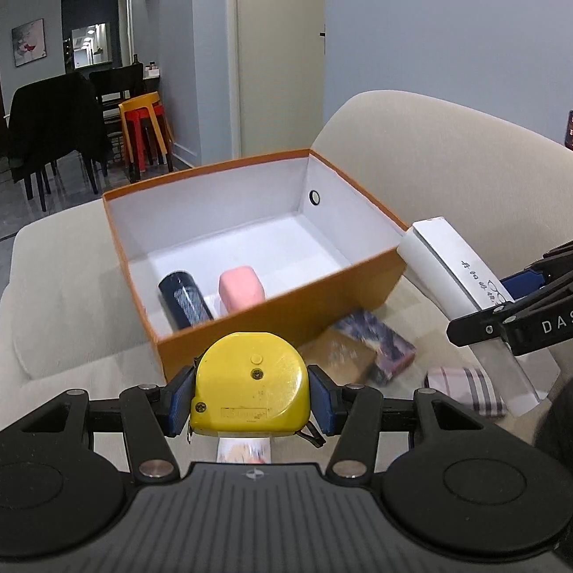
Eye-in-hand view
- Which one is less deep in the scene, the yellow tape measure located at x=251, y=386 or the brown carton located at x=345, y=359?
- Should be the yellow tape measure.
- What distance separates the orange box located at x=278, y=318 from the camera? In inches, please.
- 10.8 in, roughly.
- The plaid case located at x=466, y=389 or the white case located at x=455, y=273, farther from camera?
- My answer is the plaid case.
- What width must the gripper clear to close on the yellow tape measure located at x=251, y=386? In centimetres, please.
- Just about 4.4 cm.
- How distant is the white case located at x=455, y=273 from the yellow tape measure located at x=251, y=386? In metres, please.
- They're about 0.150 m apart.
